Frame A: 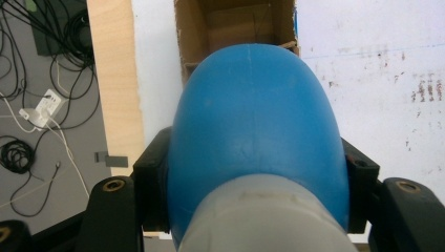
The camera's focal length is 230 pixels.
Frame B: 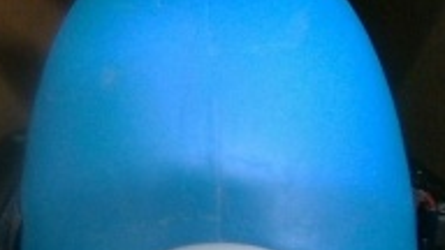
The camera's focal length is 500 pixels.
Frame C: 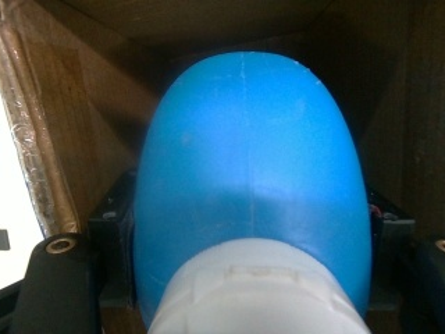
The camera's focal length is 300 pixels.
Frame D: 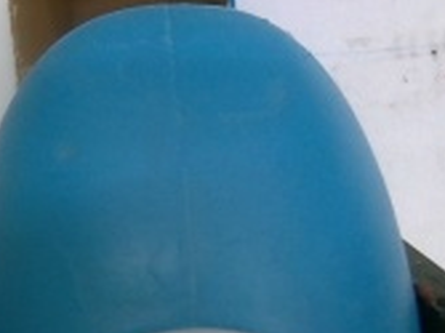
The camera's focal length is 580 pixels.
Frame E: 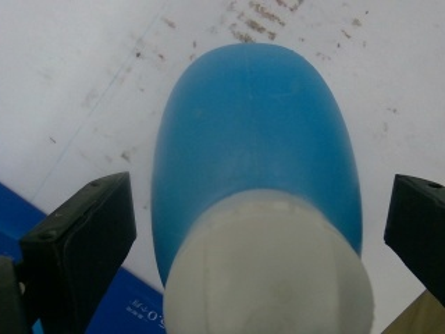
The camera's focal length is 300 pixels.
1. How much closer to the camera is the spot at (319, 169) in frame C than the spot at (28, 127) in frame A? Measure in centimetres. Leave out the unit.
110.7
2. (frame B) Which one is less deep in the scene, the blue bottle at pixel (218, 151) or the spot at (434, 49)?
blue bottle at pixel (218, 151)
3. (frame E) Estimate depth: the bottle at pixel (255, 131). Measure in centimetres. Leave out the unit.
6.3
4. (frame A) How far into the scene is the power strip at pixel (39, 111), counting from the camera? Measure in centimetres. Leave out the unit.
114.7
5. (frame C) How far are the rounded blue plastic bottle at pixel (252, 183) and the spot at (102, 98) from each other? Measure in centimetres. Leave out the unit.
6.2
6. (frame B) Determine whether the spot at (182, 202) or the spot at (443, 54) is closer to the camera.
spot at (182, 202)
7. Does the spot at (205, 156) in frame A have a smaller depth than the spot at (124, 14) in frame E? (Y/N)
Y
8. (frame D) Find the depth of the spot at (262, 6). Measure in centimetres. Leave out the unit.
42.5
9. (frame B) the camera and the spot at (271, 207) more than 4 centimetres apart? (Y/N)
Y
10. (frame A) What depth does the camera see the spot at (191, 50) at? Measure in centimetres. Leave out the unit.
23.1
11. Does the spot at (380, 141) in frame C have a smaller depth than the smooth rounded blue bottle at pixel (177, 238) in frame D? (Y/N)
N
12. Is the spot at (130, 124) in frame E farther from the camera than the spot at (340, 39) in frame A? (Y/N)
N
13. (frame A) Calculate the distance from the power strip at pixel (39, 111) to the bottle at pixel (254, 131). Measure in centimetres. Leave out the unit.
143.1
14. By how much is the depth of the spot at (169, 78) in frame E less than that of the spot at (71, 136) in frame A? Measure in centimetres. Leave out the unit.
92.7
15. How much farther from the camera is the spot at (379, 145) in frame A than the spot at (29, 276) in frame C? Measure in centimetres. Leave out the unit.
28.7
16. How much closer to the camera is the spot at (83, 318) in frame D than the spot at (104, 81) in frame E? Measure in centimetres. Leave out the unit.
16.0
